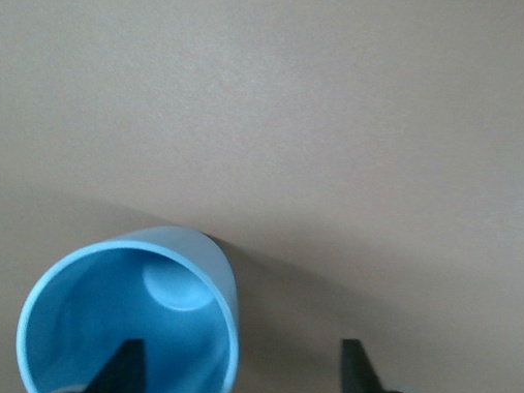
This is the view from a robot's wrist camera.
Centering the tool tip on the light-blue cup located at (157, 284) calls for a sideways translation of 5.5 cm to the left.
In camera coordinates, the light-blue cup has a depth of 23.6 cm.
